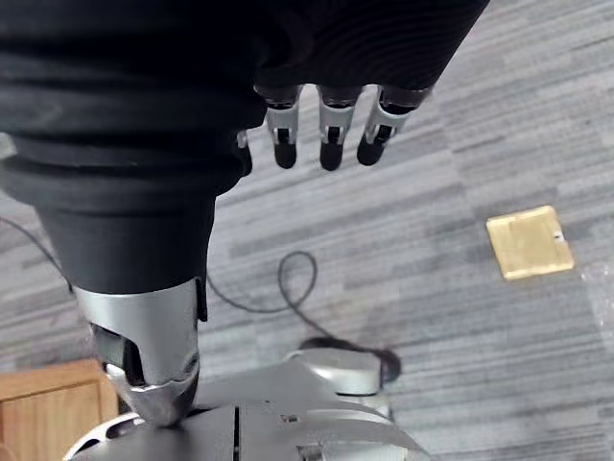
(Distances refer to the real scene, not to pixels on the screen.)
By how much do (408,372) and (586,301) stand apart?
0.299 meters

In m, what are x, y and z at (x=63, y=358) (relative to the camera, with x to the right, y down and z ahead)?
(-0.579, 0.288, 0.708)

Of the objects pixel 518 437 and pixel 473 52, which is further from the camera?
pixel 473 52

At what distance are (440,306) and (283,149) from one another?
456mm

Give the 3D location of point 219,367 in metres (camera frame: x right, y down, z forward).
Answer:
(-0.166, 0.261, 0.602)

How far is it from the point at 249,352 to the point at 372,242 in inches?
13.18

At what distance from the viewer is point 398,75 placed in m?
0.072

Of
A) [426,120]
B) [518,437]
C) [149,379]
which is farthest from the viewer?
[426,120]

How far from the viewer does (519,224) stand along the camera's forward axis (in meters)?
0.502

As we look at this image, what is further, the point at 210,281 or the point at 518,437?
the point at 210,281

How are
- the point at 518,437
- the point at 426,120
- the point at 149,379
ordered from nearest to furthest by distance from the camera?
the point at 149,379, the point at 518,437, the point at 426,120

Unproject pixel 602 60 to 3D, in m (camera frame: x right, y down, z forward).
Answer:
(0.563, -0.336, 0.516)

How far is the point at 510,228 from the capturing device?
19.86 inches

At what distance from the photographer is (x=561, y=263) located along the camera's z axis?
18.47 inches

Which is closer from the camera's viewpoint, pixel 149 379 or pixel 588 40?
pixel 149 379

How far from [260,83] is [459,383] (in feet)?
1.842

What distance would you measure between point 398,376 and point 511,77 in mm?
623

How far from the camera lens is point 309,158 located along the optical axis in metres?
0.679

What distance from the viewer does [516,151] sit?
0.535 m

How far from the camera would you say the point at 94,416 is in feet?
1.793

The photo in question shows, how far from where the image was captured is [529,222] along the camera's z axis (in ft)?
1.631

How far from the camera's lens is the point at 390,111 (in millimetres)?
129

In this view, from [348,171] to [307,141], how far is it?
136 millimetres
